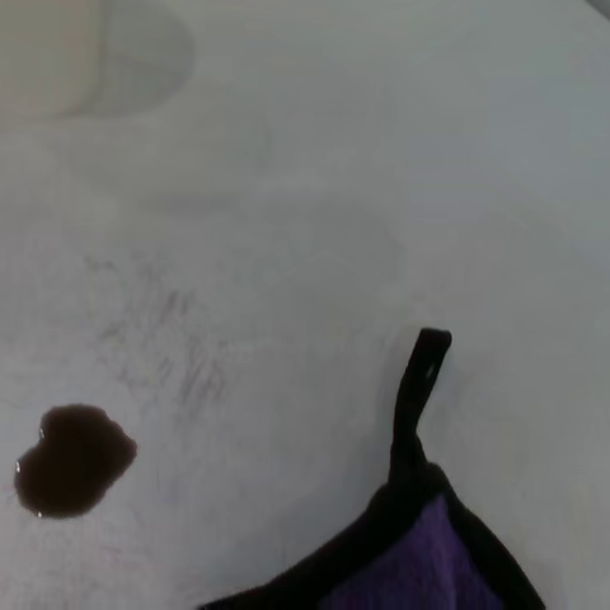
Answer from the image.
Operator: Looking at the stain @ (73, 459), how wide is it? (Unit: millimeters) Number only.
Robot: 35
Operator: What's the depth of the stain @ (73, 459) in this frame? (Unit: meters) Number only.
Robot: 0.235
